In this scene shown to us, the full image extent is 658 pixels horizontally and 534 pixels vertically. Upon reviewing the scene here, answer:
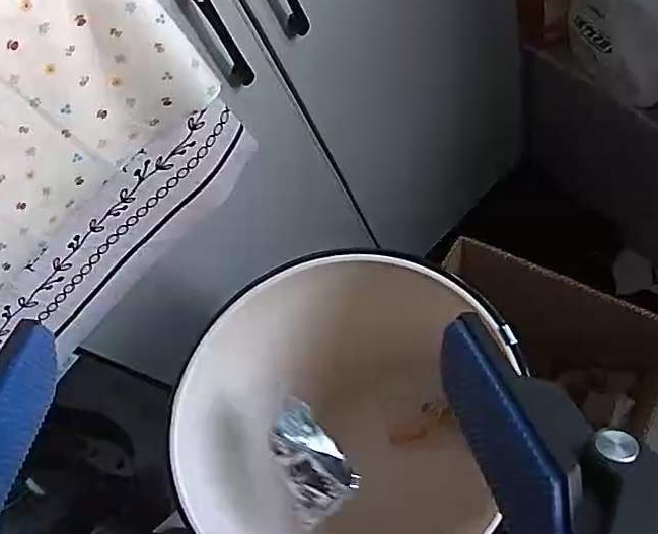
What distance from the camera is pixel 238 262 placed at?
0.683 metres

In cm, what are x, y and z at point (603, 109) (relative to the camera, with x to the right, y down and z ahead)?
(38.2, -19.8, 77.7)

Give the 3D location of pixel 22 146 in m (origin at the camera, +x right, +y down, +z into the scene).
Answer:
(-0.200, -0.075, 0.367)

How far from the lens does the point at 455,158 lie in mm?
875

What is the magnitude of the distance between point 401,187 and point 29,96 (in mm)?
555

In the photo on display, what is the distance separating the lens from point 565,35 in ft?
2.491

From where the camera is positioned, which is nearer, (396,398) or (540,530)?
(540,530)

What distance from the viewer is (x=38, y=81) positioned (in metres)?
0.345

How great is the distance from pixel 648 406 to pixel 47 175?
597 mm

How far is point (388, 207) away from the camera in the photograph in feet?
2.739

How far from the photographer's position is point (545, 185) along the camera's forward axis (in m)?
1.075

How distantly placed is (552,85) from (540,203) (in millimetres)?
285

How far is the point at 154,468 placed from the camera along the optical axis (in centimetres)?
90.0

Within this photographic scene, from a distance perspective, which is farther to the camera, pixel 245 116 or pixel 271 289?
pixel 245 116

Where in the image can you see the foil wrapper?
[310, 459]

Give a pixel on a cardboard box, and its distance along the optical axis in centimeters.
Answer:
(580, 324), 67.9 centimeters

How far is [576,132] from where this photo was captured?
880 mm

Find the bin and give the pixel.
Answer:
[347, 264]

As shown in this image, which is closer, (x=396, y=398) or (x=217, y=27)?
(x=217, y=27)

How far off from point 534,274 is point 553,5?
35.3 cm
